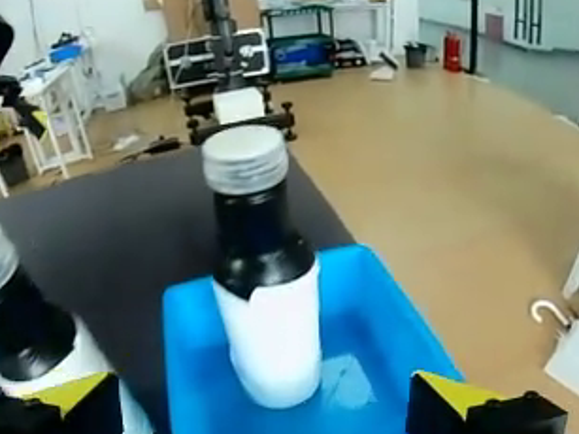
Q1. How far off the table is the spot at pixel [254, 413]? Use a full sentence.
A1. Measured up from the table, the spot at pixel [254, 413] is at 0 mm.

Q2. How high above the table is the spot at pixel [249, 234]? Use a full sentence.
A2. Measured up from the table, the spot at pixel [249, 234] is at 155 mm.

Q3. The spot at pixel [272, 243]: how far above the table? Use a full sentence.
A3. Relative to the table, the height of the spot at pixel [272, 243] is 147 mm.

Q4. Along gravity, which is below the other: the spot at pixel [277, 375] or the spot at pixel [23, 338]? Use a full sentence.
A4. Of the spot at pixel [277, 375] and the spot at pixel [23, 338], the spot at pixel [277, 375] is lower.

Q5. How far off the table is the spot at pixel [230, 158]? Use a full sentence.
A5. The spot at pixel [230, 158] is 195 mm above the table.

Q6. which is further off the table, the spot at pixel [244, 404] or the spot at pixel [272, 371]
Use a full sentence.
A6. The one that's higher is the spot at pixel [272, 371].

